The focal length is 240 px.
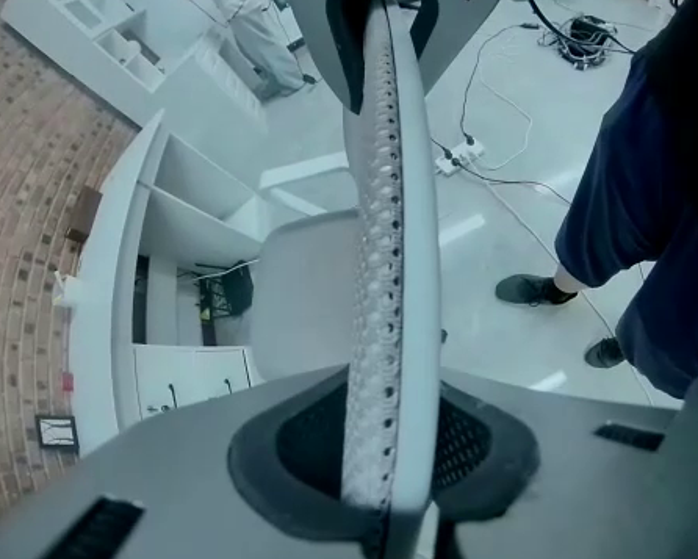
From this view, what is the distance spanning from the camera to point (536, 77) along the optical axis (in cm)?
76.7

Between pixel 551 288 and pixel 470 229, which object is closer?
pixel 551 288

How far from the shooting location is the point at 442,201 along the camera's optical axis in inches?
34.88

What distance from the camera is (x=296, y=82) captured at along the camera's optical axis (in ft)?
4.669

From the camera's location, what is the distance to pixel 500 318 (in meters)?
0.730

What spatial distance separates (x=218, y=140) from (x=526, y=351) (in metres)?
2.030

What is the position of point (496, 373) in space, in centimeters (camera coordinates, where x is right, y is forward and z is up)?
(49.3, 69.9, -33.3)

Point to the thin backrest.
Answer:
(381, 243)

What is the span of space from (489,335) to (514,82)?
4.280 ft

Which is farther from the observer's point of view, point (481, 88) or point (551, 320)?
point (481, 88)

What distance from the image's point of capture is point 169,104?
101.5 centimetres

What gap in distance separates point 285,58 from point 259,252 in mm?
1412

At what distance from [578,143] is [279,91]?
6.766ft

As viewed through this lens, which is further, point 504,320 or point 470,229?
point 470,229

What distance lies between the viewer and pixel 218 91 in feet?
3.499

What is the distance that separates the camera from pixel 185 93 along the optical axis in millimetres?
995

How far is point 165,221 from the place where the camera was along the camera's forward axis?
803 millimetres

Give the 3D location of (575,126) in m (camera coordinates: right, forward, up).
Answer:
(1.043, 0.667, 0.687)
